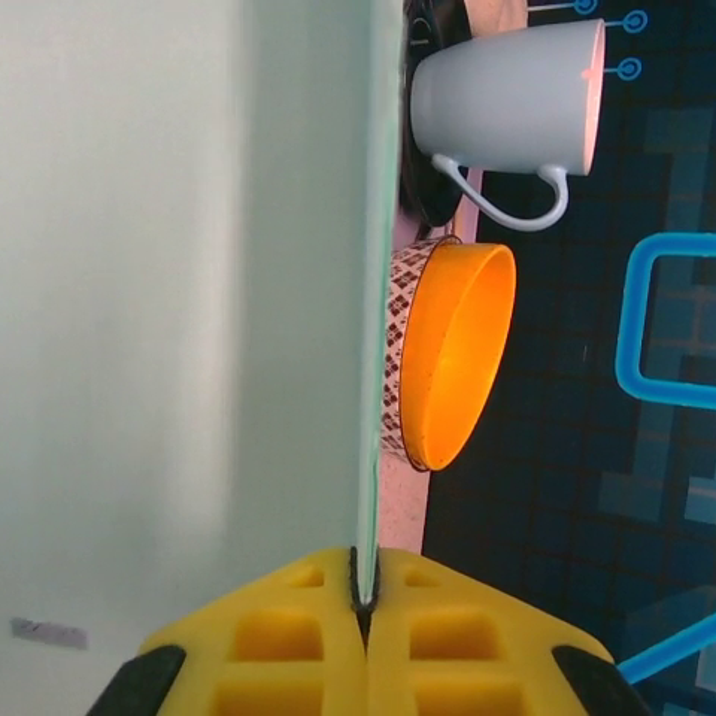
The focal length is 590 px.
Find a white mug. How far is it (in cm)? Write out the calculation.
Location: (509, 100)
Opposite edges: (507, 33), (507, 227)
Span in pixels = 227 - 33 = 194 px
Real span ~ 10.7 cm
Distance = focal length * real span / span in pixels = 590 * 10.7 / 194 = 32.5 cm
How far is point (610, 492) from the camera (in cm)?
47.4
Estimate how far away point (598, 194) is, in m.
0.473
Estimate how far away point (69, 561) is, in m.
0.166
